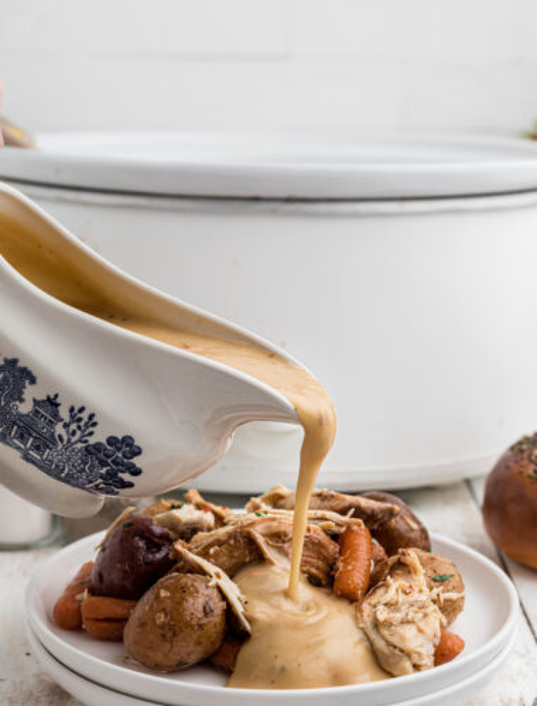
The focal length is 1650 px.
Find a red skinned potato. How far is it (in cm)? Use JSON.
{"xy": [132, 559], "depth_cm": 76.7}
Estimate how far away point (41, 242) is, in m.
0.757
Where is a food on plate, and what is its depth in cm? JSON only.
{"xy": [255, 602], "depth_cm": 74.6}
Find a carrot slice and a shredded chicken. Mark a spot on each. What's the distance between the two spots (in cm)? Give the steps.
Carrot slice: at (353, 562), depth ≈ 77.2 cm
Shredded chicken: at (266, 545), depth ≈ 77.5 cm
Gap across the image ≈ 4.2 cm
Depth gap = 77.5 - 77.2 = 0.3 cm
Straight-line distance = √(gap across the image² + depth gap²) = √(4.2² + 0.3²) = 4.2 cm
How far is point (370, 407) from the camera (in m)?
1.008
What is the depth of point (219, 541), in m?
0.778
